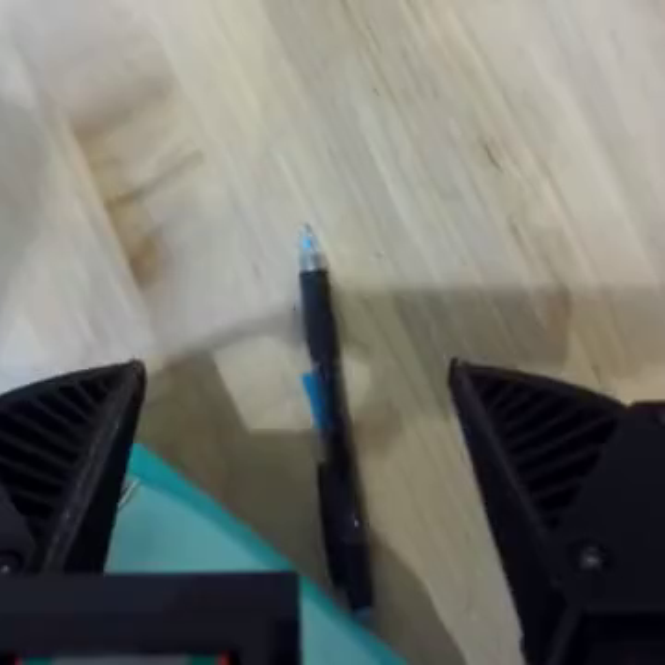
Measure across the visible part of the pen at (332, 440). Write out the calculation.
Actual size ≈ 14.7 cm
Edge pixels: (305, 226), (354, 613)
Size in the image = √((354 - 305)² + (613 - 226)²) = 390 px
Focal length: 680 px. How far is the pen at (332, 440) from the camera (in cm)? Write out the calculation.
Depth = focal length · actual size / size in the image = 680 · 14.7 / 390 = 25.6 cm
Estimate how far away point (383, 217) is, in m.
0.260
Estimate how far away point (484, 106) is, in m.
0.256
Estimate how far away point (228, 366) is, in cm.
26.7
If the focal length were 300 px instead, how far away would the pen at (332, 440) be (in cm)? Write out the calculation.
Depth = focal length · actual size / size in the image = 300 · 14.7 / 390 = 11.3 cm
